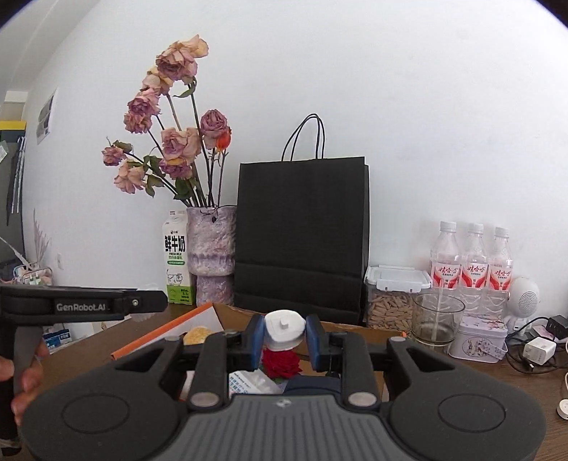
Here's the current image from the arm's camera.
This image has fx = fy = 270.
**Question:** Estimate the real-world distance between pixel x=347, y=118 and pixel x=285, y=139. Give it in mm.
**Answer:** 148

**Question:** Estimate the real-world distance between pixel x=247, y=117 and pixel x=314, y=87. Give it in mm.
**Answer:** 179

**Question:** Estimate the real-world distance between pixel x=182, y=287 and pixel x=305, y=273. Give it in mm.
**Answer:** 330

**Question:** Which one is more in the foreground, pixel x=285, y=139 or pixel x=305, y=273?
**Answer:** pixel x=305, y=273

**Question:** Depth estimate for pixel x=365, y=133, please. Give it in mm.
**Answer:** 520

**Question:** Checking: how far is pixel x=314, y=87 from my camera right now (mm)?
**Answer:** 552

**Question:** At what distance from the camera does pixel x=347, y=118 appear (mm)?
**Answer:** 531

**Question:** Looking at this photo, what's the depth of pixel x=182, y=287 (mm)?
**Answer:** 620

